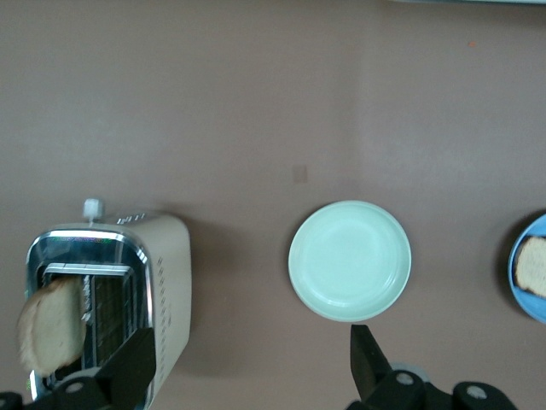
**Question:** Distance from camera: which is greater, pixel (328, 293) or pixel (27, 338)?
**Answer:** Pixel (328, 293)

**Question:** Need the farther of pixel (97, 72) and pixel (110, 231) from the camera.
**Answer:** Pixel (97, 72)

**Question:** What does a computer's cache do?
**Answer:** It keeps frequently used data close at hand so it can be accessed faster.

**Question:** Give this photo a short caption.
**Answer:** Toaster, bread and plates on a table

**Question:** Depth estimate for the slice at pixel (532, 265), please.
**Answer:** Around 53.5 centimeters

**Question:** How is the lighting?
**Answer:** Dim and soft, with gentle shadows

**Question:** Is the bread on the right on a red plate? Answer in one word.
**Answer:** Blue

